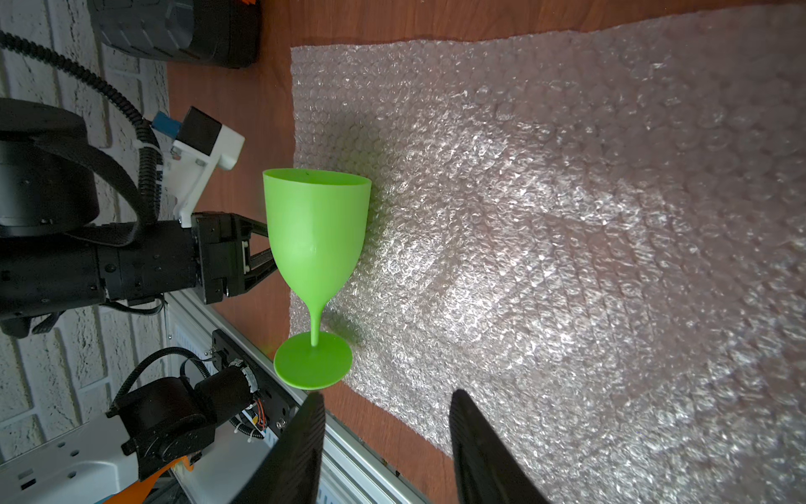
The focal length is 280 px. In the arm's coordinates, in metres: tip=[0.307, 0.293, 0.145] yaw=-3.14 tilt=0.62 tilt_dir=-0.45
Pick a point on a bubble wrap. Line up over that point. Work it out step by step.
Bubble wrap: at (580, 271)
Spot straight below the gripper: (497, 292)
Gap right in the image ≈ 0.047 m
Gap up in the image ≈ 0.022 m
Image right, in the arm's axes = (cos(yaw), sin(yaw)) = (cos(-3.14), sin(-3.14)) = (-1.000, -0.002)
Image up, in the arm's axes = (-sin(yaw), cos(yaw)) = (0.002, -1.000)
Move = gap right × image right + gap up × image up = 0.047 × (-1.000, -0.002) + 0.022 × (0.002, -1.000) = (-0.047, -0.022) m
Target = tip + move = (0.307, 0.293) + (-0.047, -0.022) = (0.260, 0.271) m
Distance to move = √((-0.047)² + (-0.022)²) = 0.052 m
Lined up already (within 0.02 m)? 0.052 ≥ 0.02, so no
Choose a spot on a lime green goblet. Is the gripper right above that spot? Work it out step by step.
Lime green goblet: at (317, 202)
Spot straight below the gripper: (497, 292)
Gap right in the image ≈ -0.104 m
Gap up in the image ≈ 0.058 m
Image right, in the arm's axes = (cos(yaw), sin(yaw)) = (cos(-3.14), sin(-3.14)) = (-1.000, -0.002)
Image up, in the arm's axes = (-sin(yaw), cos(yaw)) = (0.002, -1.000)
Move = gap right × image right + gap up × image up = -0.104 × (-1.000, -0.002) + 0.058 × (0.002, -1.000) = (0.104, -0.058) m
Target = tip + move = (0.307, 0.293) + (0.104, -0.058) = (0.411, 0.235) m
Distance to move = √(0.104² + (-0.058)²) = 0.119 m
Lined up (within 0.02 m)? 0.119 ≥ 0.02, so no
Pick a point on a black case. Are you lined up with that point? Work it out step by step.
Black case: at (208, 32)
Spot straight below the gripper: (497, 292)
Gap right in the image ≈ -0.266 m
Gap up in the image ≈ 0.197 m
Image right, in the arm's axes = (cos(yaw), sin(yaw)) = (cos(-3.14), sin(-3.14)) = (-1.000, -0.002)
Image up, in the arm's axes = (-sin(yaw), cos(yaw)) = (0.002, -1.000)
Move = gap right × image right + gap up × image up = -0.266 × (-1.000, -0.002) + 0.197 × (0.002, -1.000) = (0.266, -0.196) m
Target = tip + move = (0.307, 0.293) + (0.266, -0.196) = (0.573, 0.097) m
Distance to move = √(0.266² + (-0.196)²) = 0.330 m
Lined up (within 0.02 m)? 0.330 ≥ 0.02, so no
